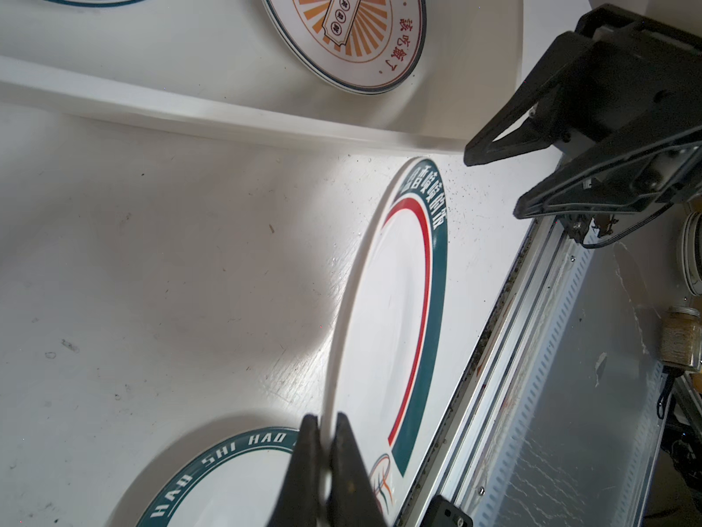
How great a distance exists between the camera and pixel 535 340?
0.46m

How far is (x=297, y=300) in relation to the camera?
10.33 inches

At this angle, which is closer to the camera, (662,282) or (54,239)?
(54,239)

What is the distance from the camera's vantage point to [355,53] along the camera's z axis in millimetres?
276

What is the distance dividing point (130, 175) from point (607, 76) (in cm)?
30.3

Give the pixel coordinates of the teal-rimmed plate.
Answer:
[387,297]

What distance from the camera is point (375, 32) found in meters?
0.29

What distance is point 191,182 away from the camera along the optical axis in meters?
0.21

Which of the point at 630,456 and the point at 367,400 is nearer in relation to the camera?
the point at 367,400

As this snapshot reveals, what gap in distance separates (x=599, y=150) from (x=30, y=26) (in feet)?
1.08

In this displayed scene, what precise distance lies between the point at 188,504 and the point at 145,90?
257mm

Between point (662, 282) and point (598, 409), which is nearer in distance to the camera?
point (598, 409)

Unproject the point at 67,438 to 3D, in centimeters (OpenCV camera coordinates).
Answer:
(-18.6, 10.7, 17.9)

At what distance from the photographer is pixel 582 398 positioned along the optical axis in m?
0.53

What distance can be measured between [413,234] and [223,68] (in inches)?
7.56

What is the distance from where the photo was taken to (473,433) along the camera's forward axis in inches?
15.59

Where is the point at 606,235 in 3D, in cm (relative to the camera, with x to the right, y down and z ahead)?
(44.9, -4.8, 57.1)

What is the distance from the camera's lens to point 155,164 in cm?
20.3
